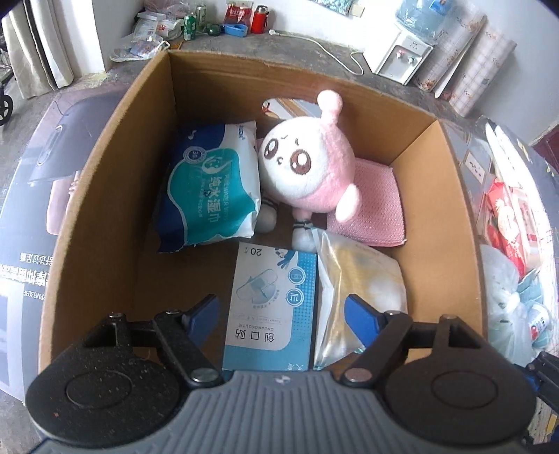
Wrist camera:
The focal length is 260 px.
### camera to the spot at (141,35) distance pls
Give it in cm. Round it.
95

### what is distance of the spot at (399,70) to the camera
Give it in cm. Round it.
123

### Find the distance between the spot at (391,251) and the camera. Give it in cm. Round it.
27

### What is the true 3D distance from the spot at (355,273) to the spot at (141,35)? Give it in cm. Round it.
157

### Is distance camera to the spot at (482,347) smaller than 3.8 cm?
no

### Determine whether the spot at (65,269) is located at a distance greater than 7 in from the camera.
no

